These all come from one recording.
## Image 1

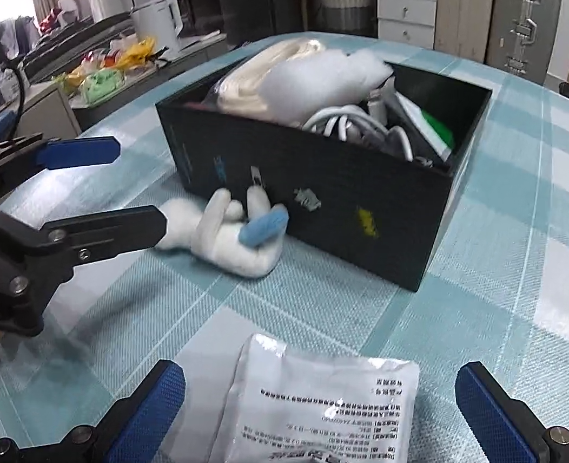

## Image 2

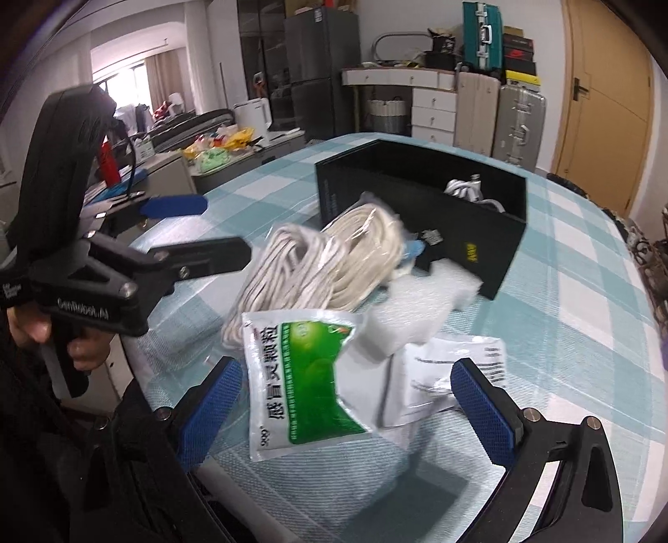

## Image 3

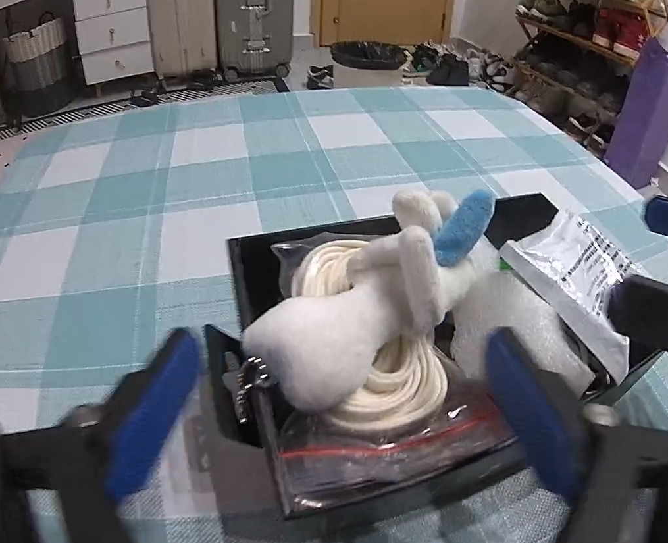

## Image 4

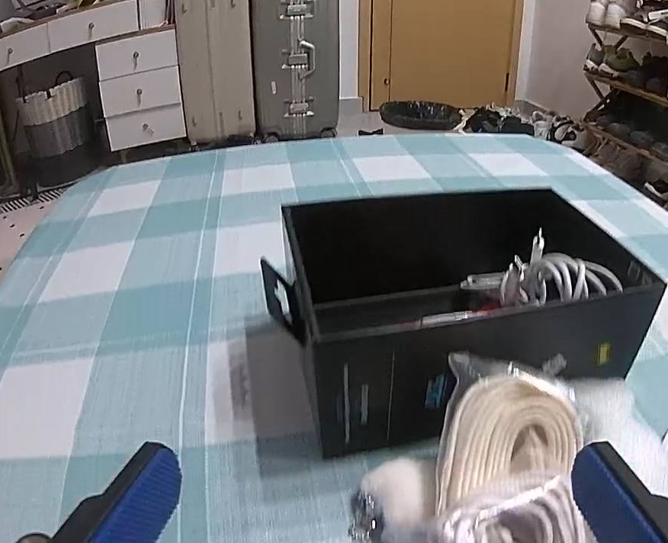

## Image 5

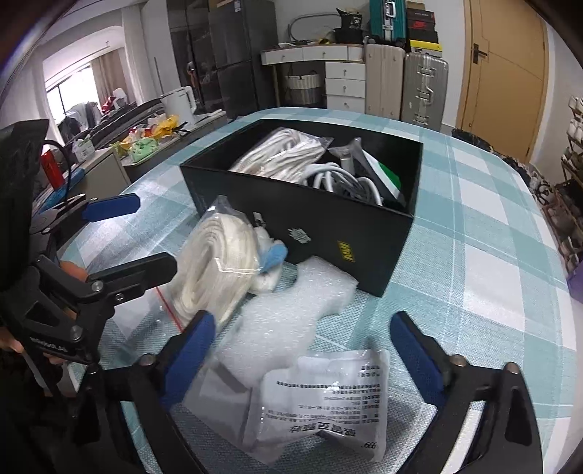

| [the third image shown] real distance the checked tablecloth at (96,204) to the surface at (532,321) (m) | 0.330 |
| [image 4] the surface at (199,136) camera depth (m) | 1.865 |
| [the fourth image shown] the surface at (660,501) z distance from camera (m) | 0.068 |
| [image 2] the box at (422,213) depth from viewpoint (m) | 0.175 |
